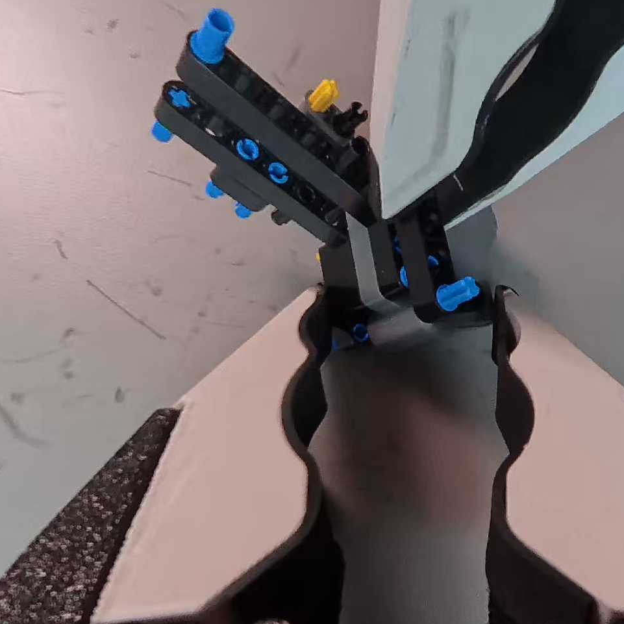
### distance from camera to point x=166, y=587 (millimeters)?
About 67 mm.

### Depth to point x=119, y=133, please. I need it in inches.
About 6.9 in.

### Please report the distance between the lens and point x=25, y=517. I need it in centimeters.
About 14.4 cm.

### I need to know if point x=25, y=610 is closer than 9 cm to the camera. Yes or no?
Yes.

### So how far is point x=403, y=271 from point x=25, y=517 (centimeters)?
About 11.1 cm.

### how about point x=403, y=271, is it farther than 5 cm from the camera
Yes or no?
Yes.

